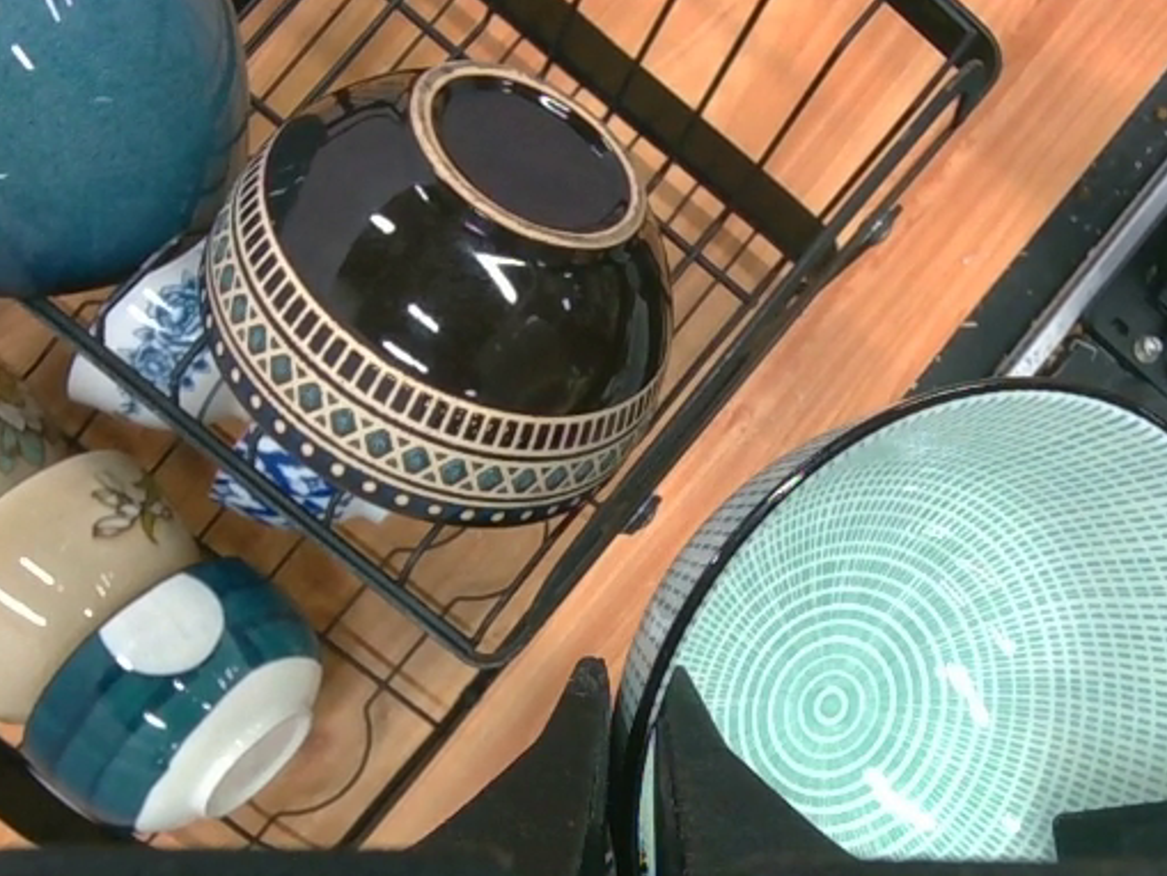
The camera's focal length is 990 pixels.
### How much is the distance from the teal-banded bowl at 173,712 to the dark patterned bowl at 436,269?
0.234 metres

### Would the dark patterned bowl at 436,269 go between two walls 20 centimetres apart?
yes

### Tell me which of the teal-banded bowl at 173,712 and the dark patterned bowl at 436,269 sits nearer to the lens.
the dark patterned bowl

